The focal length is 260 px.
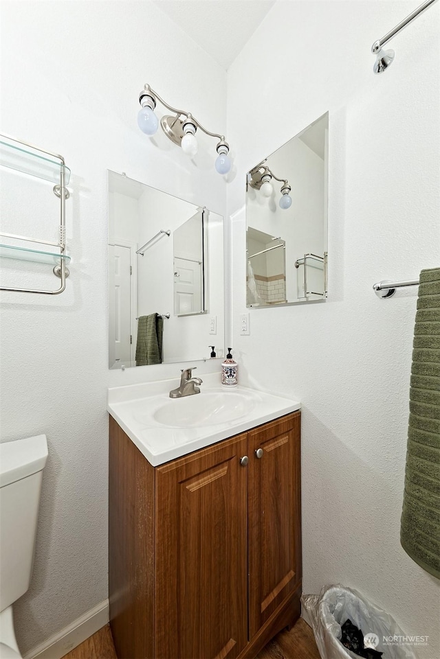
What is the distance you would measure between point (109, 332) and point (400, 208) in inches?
45.2

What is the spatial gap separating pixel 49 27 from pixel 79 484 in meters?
1.73

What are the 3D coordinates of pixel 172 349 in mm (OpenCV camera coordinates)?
(-242, 103, 1311)

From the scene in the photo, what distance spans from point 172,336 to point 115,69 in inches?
46.8

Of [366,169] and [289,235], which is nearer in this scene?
[366,169]

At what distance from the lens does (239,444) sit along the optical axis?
836mm

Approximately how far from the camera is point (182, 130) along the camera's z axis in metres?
1.27

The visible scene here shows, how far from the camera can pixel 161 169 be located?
4.16 ft

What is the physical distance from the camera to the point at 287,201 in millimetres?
1187

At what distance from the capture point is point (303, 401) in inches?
43.3

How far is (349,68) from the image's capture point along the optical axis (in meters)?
0.94

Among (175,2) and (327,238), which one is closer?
(327,238)

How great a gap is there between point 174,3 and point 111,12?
334 millimetres

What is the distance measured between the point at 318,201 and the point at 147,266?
2.61 feet

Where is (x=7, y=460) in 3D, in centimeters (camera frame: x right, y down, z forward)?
(-64, 40, 78)

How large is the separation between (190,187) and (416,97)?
3.17 ft

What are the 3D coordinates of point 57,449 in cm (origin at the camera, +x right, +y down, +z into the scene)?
(-61, 46, 98)

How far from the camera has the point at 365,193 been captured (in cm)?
90

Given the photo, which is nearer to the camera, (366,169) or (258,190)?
(366,169)

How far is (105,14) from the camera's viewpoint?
1084 mm

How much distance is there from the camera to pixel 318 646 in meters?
0.86
